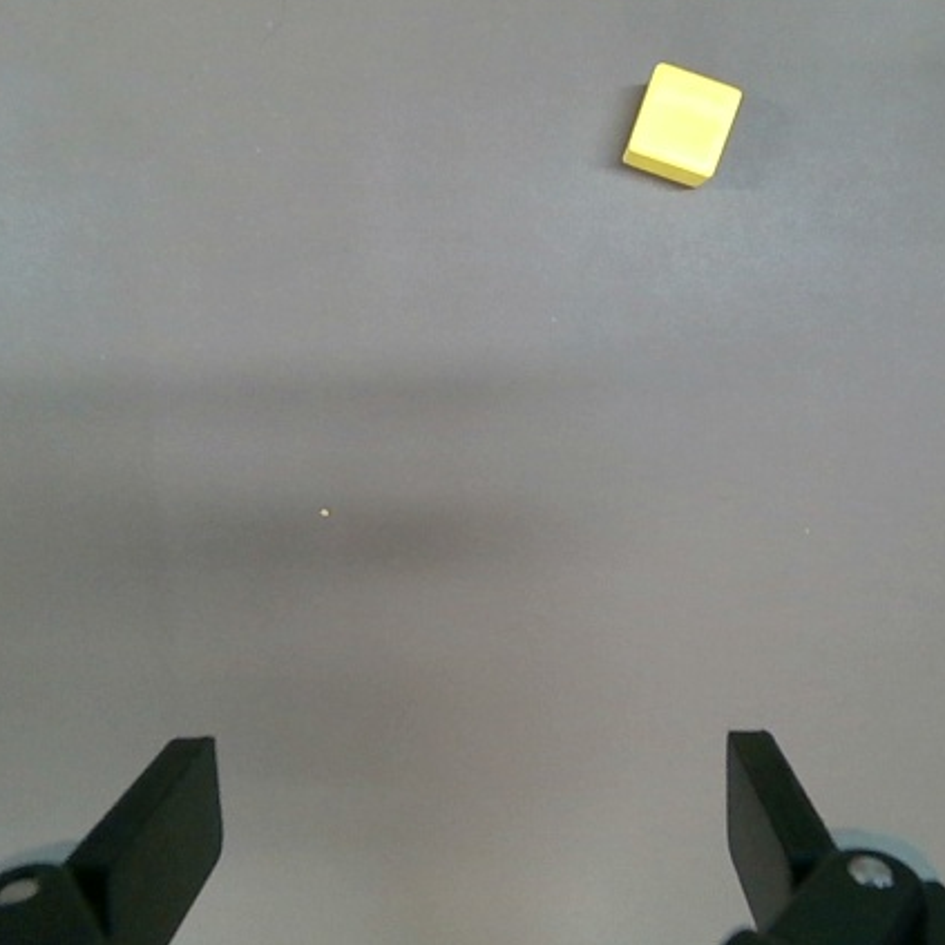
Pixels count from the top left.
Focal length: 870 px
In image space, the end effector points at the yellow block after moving up.
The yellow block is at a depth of 0.477 m.
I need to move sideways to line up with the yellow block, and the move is 0.098 m right.
